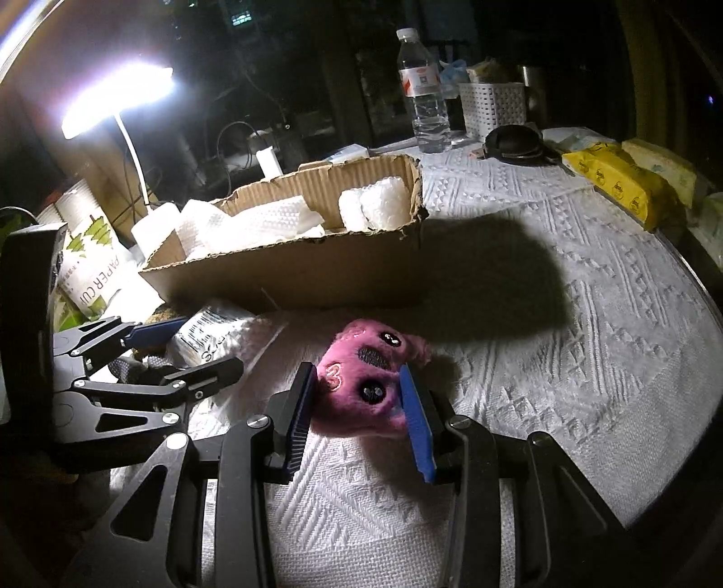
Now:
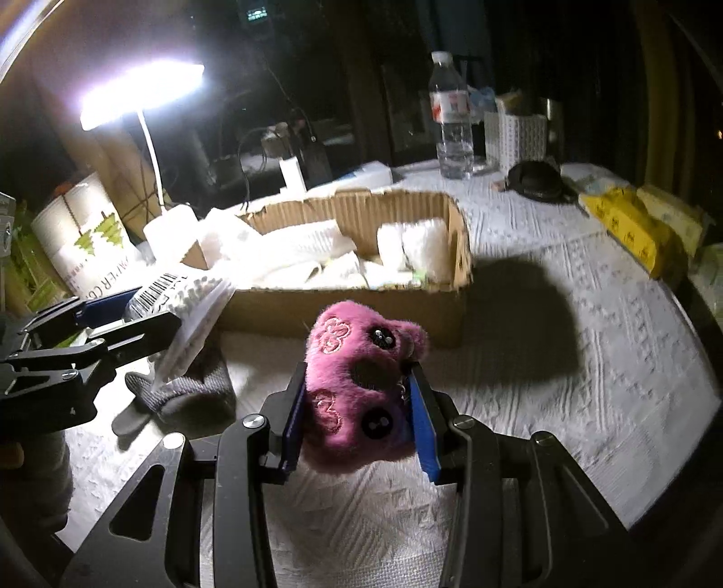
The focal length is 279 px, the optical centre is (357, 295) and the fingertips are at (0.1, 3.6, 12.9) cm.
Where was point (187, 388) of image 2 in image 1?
[160, 366]
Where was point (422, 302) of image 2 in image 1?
[366, 246]
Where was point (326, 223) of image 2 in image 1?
[293, 199]
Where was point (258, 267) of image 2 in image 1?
[228, 247]
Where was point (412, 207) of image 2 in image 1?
[374, 172]
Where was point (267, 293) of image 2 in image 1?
[221, 258]
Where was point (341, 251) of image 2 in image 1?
[308, 225]
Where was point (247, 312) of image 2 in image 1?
[211, 285]
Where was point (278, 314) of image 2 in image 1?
[238, 281]
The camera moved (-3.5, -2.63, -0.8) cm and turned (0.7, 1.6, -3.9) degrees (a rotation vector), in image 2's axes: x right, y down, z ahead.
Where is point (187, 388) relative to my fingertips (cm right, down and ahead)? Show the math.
Same point in image 1: (160, 366)
Lens distortion: too large to triangulate
Depth ~ 18.0 cm
Right of the camera ~ -13.3 cm
Down from the camera ~ 7.3 cm
From the fingertips = (right, down, depth) - fingertips = (-13.3, 7.3, 18.0) - (0.1, 3.6, 12.9) = (-13.4, 3.7, 5.1) cm
Is that point where the fingertips would close? no
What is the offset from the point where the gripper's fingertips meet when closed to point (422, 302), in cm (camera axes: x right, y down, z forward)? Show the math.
Same point in image 1: (366, 246)
Lens distortion: small
With the camera's turn undone = (366, 246) rotated by (-0.7, -1.6, 3.9) degrees = (361, 250)
Disparity in x = 361 - 422 = -61 px
Pixels from centre = 361 - 357 = 4 px
Depth = (focal length * move right - pixels from centre * move ahead) / disparity = (279 * (-3.5) - 4 * (-0.8)) / (-61) = (-976.5 - (-3.2)) / (-61) = -973.3 / (-61) = 16.0 cm
Right of the camera = (x - centre x) * depth / focal length = (422 - 357) * 16.0 / 279 = 3.7 cm
Down from the camera = (y - centre y) * depth / focal length = (302 - 295) * 16.0 / 279 = 0.4 cm
From the fingertips = (right, down, depth) - fingertips = (3.7, 0.4, 16.0) - (0.1, 3.6, 12.9) = (3.6, -3.2, 3.1) cm
Is that point where the fingertips would close? no
